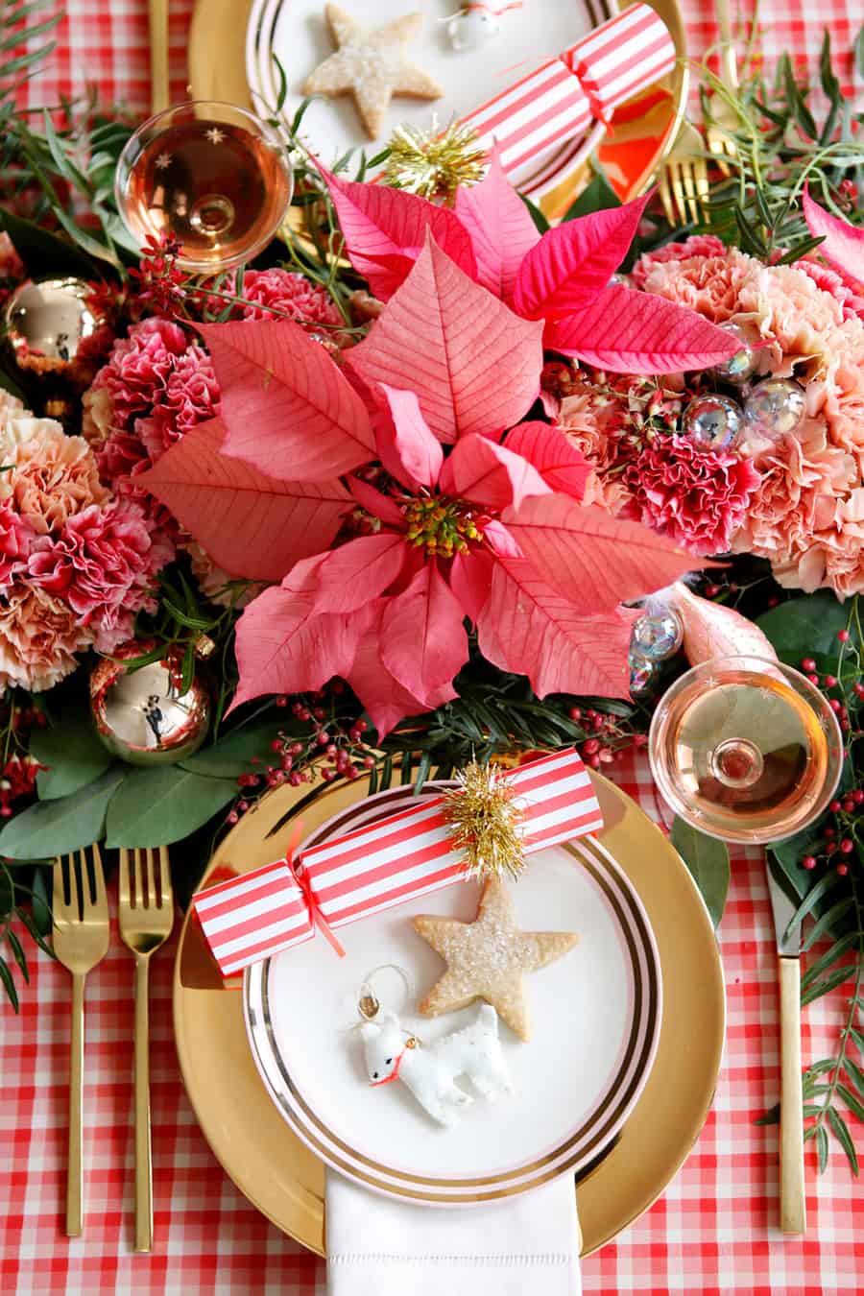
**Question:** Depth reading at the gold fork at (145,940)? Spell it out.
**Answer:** thirty-seven inches

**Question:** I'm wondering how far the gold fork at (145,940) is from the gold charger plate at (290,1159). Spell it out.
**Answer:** six inches

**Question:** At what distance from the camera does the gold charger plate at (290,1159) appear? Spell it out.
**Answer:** thirty-five inches

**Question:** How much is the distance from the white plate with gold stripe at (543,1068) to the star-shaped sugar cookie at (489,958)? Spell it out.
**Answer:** three inches

